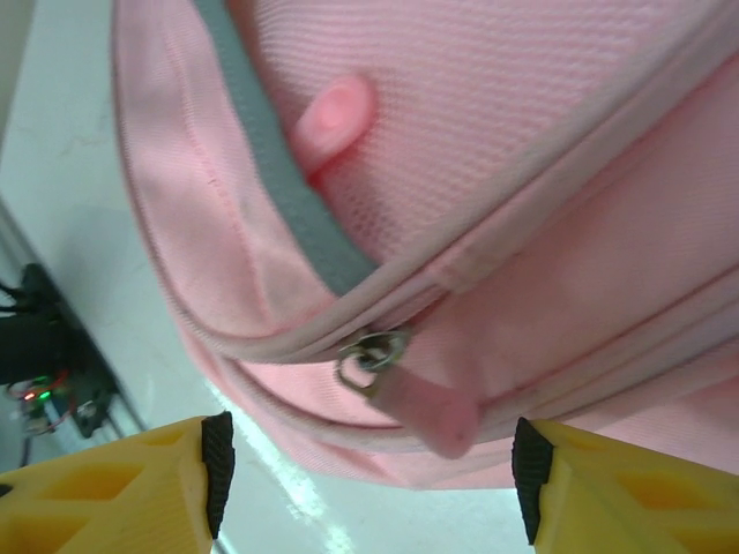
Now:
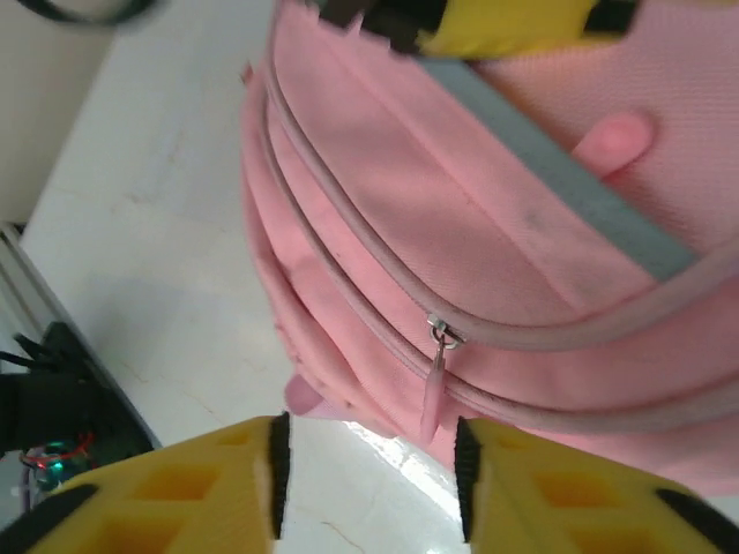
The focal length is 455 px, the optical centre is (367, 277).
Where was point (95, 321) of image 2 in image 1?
[62, 264]
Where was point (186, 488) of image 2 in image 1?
on the gripper
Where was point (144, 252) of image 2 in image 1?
[95, 196]
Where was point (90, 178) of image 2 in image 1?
[43, 115]
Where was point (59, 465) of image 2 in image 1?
[45, 394]
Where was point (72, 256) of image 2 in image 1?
[38, 198]
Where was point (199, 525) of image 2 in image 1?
on the gripper
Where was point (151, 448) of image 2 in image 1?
[116, 385]
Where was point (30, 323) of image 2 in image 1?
[13, 264]
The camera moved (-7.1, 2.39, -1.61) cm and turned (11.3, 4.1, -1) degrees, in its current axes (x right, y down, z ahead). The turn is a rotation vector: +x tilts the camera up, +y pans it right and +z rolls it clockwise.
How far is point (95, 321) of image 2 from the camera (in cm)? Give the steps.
In image 1: (62, 264)
Lens distortion: small
Corrected for the turn = (62, 264) rotated by (-11.3, -4.1, 1) degrees = (7, 350)
Parallax in x = 7 − 95 = -88 px
Pixels from centre = 7 − 367 = -360 px
Depth = (focal length × move right − pixels from centre × move ahead) / parallax = (455 × (-7.1) − (-360) × (-1.61)) / (-88) = (-3230.5 − 579.6) / (-88) = -3810.1 / (-88) = 43.3 cm
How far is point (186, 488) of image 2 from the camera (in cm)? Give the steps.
In image 1: it moves with the camera, so can't triangulate
Estimated depth ≈ 7.3 cm
